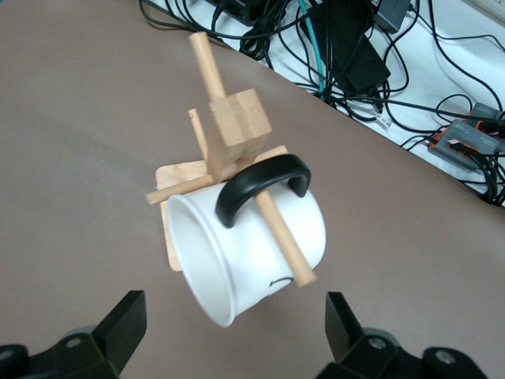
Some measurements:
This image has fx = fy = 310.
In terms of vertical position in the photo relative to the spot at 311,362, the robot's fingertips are further up.
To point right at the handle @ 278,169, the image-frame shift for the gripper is up.
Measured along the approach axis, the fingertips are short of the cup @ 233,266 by 17 mm.
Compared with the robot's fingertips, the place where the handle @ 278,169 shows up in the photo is higher.
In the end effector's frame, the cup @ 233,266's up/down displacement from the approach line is 18 mm up.
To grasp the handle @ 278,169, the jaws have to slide right.
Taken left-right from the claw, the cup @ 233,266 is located 2 mm left.
